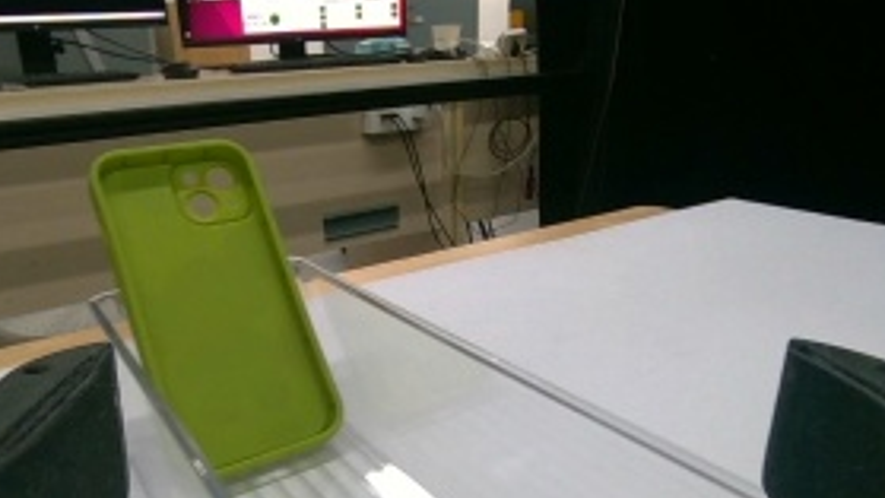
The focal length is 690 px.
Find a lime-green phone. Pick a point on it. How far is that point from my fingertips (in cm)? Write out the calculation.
Where the fingertips would meet: pixel (433, 365), depth ≈ 11.2 cm
Lime-green phone: pixel (217, 309), depth ≈ 30.6 cm
Forward = object depth - fingertip depth = 30.6 - 11.2 = 19.4 cm
Right of the fingertips ≈ -7.7 cm
Down from the fingertips ≈ -1.4 cm
Total distance = √(forward² + right² + down²) = √(19.4² + (-7.7)² + (-1.4)²) = 20.9 cm
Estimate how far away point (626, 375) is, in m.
0.361
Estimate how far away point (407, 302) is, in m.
0.478
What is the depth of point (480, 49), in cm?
184.8
